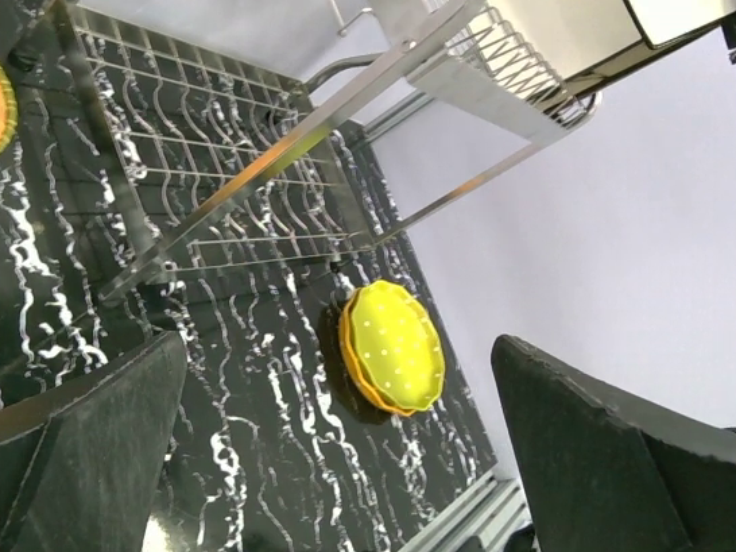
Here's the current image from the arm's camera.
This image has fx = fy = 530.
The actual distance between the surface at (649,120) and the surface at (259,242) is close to sixty-three centimetres.
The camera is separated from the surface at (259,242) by sixty-seven centimetres.
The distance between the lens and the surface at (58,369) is forty-one centimetres.
